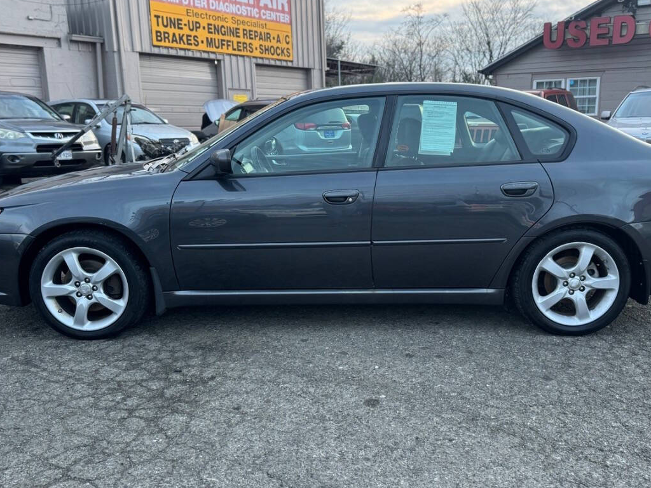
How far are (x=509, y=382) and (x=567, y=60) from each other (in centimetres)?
1815

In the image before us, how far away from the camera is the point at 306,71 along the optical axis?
23454 mm

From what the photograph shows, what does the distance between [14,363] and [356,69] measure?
26.4m

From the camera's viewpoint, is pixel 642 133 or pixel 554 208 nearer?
pixel 554 208

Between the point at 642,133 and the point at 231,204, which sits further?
the point at 642,133

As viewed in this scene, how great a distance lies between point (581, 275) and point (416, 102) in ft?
4.75

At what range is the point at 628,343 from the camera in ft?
12.3

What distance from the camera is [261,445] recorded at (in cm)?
271

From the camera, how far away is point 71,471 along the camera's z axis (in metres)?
2.55

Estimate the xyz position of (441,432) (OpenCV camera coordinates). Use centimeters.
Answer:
(51, 83, 278)

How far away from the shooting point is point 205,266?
3846mm

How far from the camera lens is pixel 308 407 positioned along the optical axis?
3030 millimetres

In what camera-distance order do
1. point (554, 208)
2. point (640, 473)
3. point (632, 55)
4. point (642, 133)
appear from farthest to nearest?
1. point (632, 55)
2. point (642, 133)
3. point (554, 208)
4. point (640, 473)

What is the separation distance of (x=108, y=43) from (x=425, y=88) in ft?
50.1

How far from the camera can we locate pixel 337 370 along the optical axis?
3440mm

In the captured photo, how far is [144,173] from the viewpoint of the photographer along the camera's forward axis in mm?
4067

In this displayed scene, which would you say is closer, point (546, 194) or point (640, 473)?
point (640, 473)

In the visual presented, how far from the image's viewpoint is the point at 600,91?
61.4 feet

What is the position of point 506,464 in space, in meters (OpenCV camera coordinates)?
(0.73, 0.88, 2.53)

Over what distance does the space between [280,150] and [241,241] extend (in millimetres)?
613

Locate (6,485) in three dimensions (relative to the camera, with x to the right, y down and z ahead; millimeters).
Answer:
(-1220, 924, 2460)

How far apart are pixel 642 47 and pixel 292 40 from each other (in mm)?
11197

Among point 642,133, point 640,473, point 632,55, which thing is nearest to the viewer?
point 640,473
